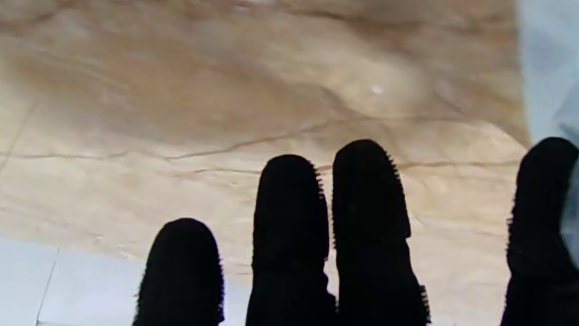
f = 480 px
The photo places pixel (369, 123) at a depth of 149 mm.
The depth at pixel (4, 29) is 140 mm.
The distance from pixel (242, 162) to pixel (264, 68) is 61 mm.
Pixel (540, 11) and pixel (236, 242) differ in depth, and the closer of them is pixel (540, 11).
